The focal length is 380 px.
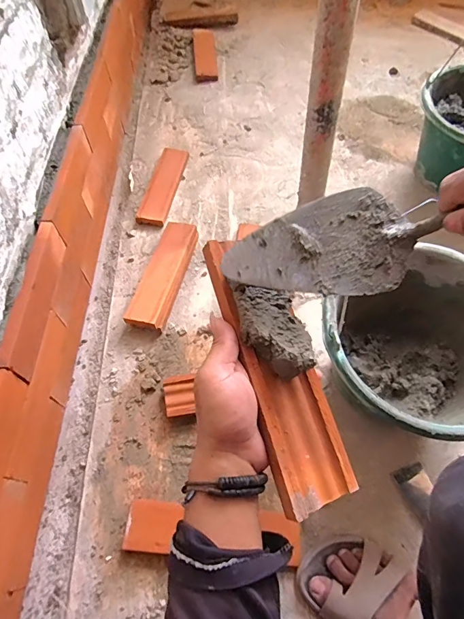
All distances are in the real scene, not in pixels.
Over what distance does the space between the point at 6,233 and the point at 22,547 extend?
40.7cm

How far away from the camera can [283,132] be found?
3.079 ft

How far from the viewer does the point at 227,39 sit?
1175 mm

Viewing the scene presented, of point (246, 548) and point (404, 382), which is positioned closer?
point (246, 548)

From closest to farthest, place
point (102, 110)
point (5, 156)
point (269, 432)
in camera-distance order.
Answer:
point (269, 432), point (5, 156), point (102, 110)

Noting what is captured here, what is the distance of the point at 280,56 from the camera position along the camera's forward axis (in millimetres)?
1125

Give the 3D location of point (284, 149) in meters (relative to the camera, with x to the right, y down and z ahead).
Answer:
(0.123, -0.377, 0.910)

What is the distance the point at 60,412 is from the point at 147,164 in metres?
0.577

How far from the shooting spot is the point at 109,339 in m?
0.673

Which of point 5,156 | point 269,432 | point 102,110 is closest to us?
point 269,432

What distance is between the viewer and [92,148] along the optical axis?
2.405 ft

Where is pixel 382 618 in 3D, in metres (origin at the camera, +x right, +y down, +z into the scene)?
(0.171, 0.351, 0.436)

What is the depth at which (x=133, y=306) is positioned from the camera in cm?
67.1

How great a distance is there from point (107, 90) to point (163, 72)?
31.7 centimetres

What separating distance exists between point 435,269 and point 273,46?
3.166 ft

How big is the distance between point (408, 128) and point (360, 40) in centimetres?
43.4

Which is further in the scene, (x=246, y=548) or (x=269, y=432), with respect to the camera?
(x=269, y=432)

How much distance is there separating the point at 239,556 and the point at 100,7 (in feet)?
3.585

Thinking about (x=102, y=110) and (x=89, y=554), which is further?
(x=102, y=110)

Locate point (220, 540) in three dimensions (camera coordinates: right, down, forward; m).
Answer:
(-0.007, 0.153, 0.255)

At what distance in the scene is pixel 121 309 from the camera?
2.283ft

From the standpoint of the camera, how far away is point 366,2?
1246 mm

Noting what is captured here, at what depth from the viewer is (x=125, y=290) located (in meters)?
0.716
